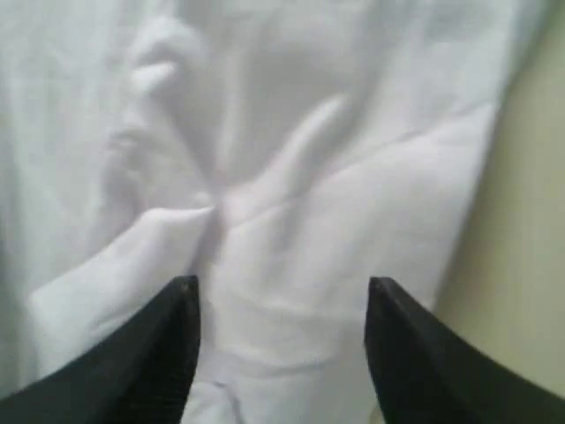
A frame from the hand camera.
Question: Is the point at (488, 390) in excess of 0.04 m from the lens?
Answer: yes

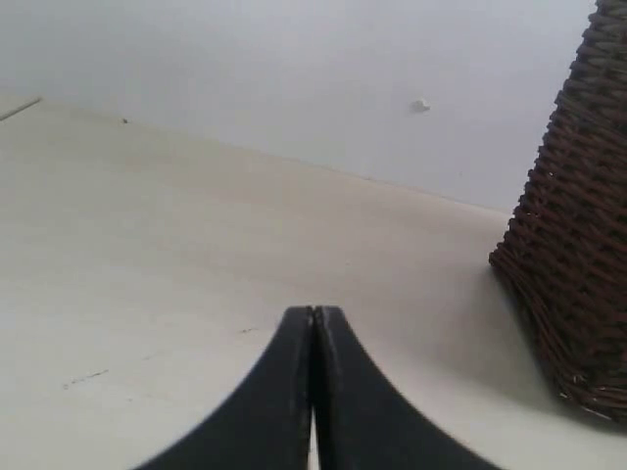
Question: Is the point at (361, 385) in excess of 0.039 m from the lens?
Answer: yes

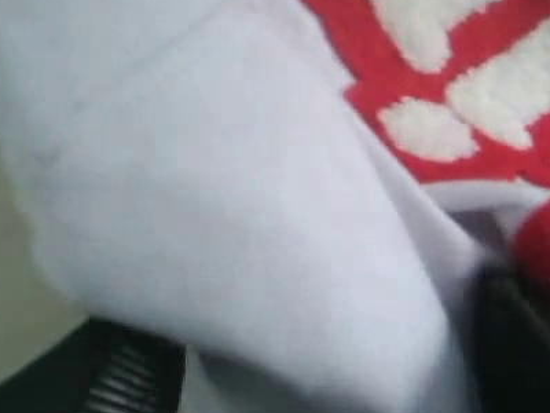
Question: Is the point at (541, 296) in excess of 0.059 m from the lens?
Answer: yes

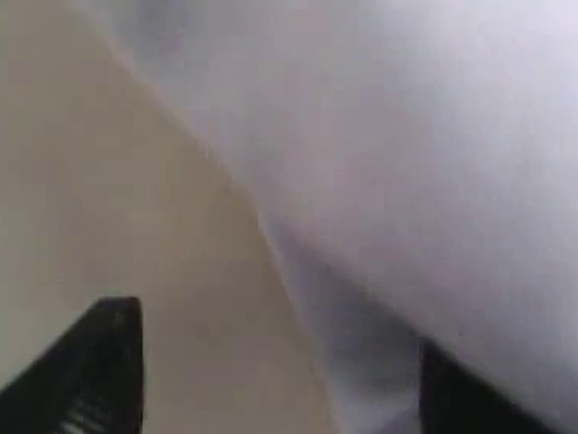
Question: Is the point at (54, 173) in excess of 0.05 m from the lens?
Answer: yes

